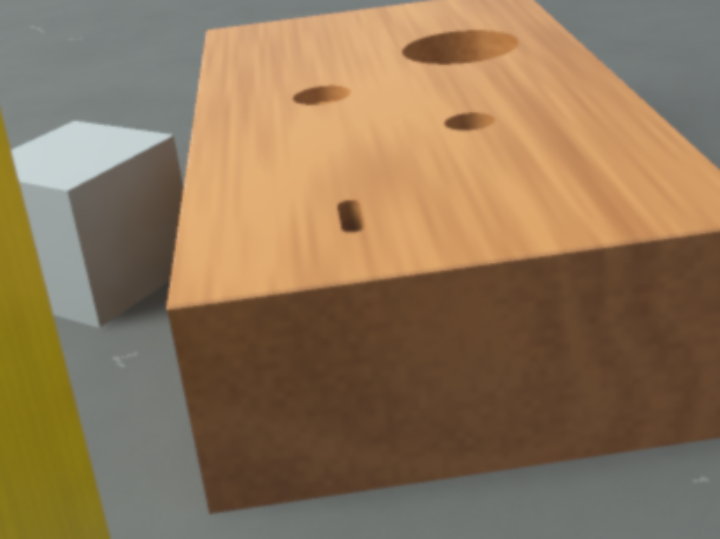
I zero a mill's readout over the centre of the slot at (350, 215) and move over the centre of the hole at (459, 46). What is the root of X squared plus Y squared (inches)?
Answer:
4.6
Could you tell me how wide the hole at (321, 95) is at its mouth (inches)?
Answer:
0.6
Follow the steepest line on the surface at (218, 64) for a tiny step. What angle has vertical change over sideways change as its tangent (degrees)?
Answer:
0
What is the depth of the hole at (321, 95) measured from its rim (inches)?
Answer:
0.2
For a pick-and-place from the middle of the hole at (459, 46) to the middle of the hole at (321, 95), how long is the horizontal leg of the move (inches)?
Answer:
2.0
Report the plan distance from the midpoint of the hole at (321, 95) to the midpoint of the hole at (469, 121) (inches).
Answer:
1.9
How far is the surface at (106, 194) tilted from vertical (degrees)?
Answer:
0
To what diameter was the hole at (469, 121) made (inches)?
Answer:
0.5
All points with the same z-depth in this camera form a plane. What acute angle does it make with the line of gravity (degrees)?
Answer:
28
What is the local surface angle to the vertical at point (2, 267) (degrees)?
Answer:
0
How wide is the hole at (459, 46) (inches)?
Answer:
1.4
